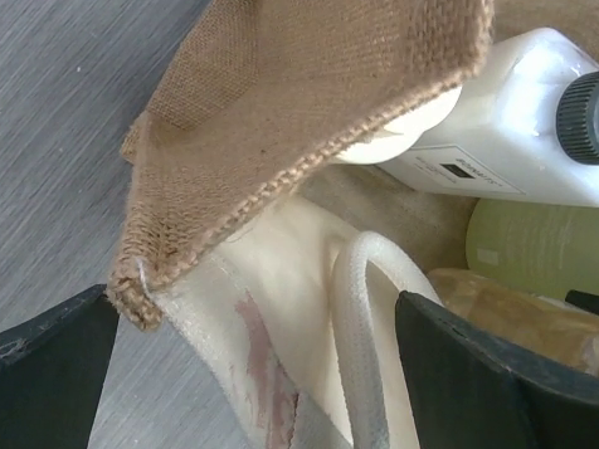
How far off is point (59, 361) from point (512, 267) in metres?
0.28

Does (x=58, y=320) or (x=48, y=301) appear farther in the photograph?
(x=48, y=301)

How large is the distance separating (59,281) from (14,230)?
0.04 metres

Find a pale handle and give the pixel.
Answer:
(351, 313)

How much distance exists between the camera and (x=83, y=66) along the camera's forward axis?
29.3cm

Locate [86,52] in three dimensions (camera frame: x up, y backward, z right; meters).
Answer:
(0.105, -0.292, -0.129)

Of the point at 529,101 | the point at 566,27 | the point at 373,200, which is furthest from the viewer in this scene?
the point at 373,200

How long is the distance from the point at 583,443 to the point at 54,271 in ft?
0.99

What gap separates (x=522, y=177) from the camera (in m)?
0.23

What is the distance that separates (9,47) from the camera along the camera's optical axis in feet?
0.92

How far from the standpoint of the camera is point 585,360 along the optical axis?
192 mm

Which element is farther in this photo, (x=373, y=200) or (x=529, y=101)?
(x=373, y=200)

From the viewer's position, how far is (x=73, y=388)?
10.9cm

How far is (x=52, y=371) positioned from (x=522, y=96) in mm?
186

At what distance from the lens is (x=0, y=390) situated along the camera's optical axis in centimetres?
7.7

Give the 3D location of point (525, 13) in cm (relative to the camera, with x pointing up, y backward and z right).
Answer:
(9.7, -23.6, 10.3)

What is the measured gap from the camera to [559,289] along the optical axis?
0.902 feet

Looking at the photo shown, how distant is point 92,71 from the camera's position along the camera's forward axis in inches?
11.60
